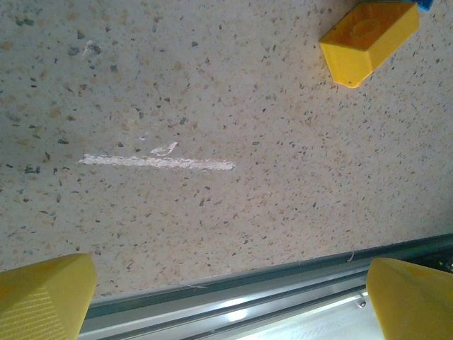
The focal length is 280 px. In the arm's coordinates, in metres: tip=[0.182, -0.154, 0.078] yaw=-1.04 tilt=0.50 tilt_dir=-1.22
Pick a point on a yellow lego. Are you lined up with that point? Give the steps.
Yellow lego: pixel (375, 28)
Spot straight below the gripper: (169, 173)
Gap right in the picture: about 0.100 m
Gap up in the picture: about 0.066 m
Picture right, in the arm's axes = (cos(yaw), sin(yaw)) = (cos(-1.04), sin(-1.04)) = (0.506, -0.862)
Picture up, in the arm's axes = (-sin(yaw), cos(yaw)) = (0.862, 0.506)
Move = gap right * picture right + gap up * picture up = 0.100 * (0.506, -0.862) + 0.066 * (0.862, 0.506) = (0.107, -0.053) m
Target = tip + move = (0.182, -0.154) + (0.107, -0.053) = (0.289, -0.207) m
Distance to move = sqrt(0.107^2 + (-0.053)^2) = 0.119 m
Lined up (within 0.02 m)? 0.119 >= 0.02, so no
